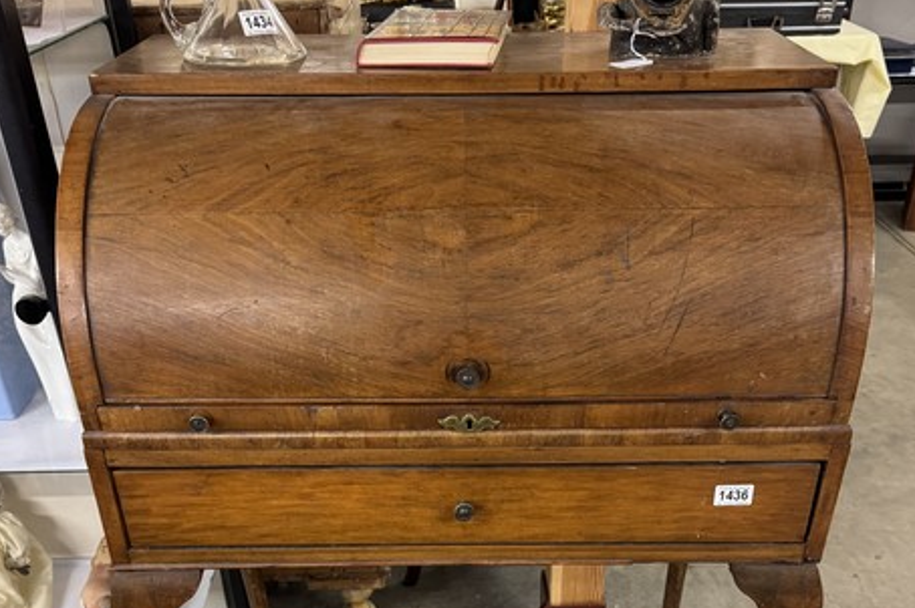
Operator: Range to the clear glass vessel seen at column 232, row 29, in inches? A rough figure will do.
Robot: 57 in
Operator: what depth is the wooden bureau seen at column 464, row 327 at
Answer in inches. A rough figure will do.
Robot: 53 in
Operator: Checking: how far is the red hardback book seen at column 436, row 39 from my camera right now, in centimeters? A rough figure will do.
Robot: 144 cm
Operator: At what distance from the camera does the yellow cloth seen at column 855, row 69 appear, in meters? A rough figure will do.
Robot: 3.42 m
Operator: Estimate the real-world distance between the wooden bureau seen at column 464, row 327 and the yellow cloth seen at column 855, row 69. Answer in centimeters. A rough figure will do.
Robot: 239 cm
